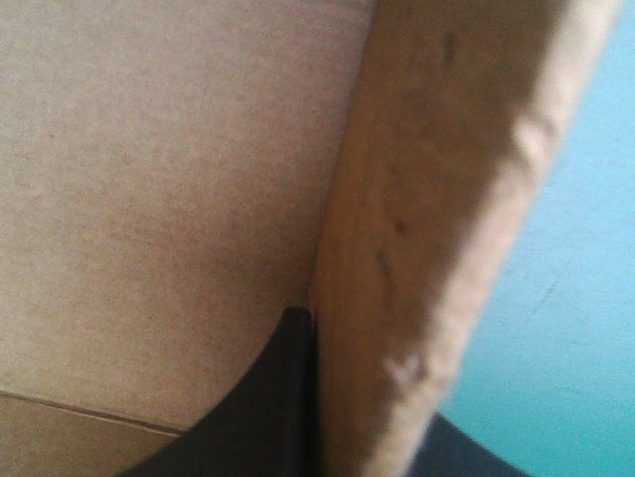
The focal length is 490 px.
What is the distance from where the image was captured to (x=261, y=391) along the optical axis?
0.082 m

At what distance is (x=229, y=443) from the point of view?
0.217 ft

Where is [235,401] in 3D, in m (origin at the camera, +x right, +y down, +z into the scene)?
(-0.013, 0.030, 0.079)

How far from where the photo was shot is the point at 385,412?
0.075 metres

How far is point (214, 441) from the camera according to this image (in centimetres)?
6.7

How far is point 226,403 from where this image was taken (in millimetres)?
78

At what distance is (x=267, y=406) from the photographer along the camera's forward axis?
0.252ft

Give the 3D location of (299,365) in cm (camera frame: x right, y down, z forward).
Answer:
(-0.3, 2.8, 9.1)

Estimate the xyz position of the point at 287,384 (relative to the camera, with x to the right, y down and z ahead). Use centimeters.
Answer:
(-0.5, 2.9, 8.4)

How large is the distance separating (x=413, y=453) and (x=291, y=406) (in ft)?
0.068

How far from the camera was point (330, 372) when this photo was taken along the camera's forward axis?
9.0 cm

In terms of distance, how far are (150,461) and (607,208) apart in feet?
0.432

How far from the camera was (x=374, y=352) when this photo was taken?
0.081 meters

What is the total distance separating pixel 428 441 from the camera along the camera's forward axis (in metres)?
0.068

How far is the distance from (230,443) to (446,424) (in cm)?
3.2

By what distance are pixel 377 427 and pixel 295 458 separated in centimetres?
1.4
